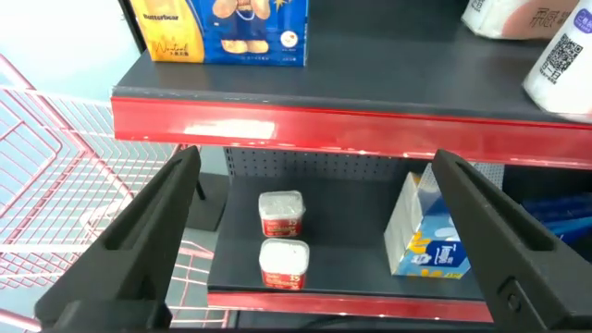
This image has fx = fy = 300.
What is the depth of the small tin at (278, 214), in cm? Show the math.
True size ≈ 8.8 cm
Opposite edges: (259, 214), (303, 214)
Apparent size = 303 - 259 = 44 px
Depth = focal length * true size / apparent size = 300 * 8.8 / 44 = 60.0 cm
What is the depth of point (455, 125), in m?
0.273
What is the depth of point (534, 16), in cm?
34.8
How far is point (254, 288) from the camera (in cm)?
57.2
